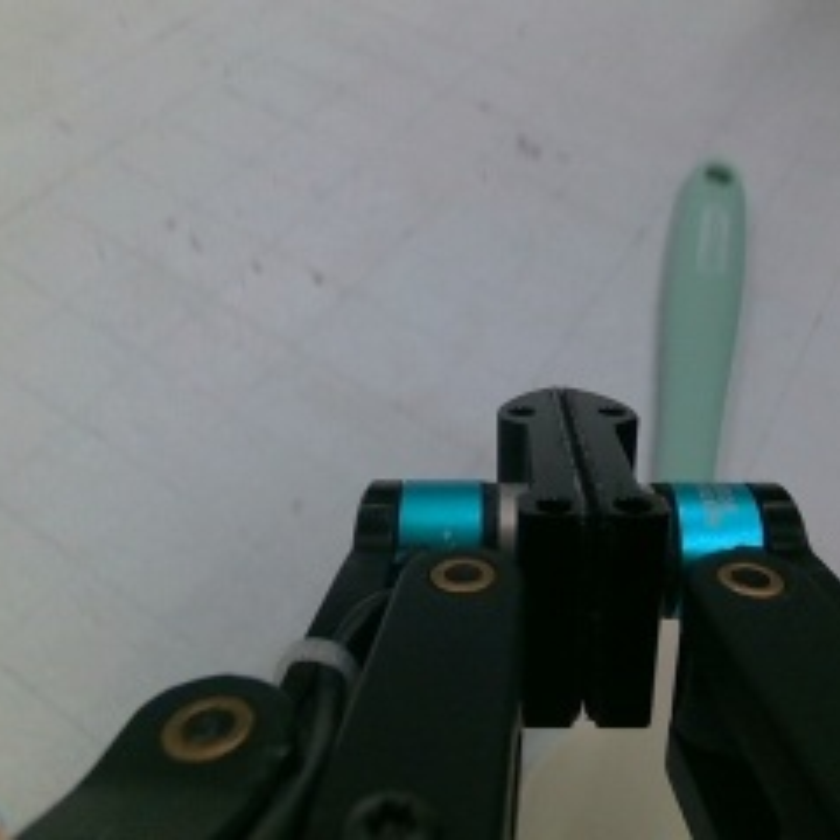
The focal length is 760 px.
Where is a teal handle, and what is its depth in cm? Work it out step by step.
Location: (701, 267)
Edges: (664, 320), (737, 323)
Size in pixels = sqrt((737 - 664)^2 + (323 - 320)^2) = 73 px
Physical size ≈ 1.8 cm
Distance from the camera = focal length * physical size / size in pixels = 760 * 1.8 / 73 = 18.7 cm
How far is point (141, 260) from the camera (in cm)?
17.4
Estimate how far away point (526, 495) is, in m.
0.08
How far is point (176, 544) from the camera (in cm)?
13.8
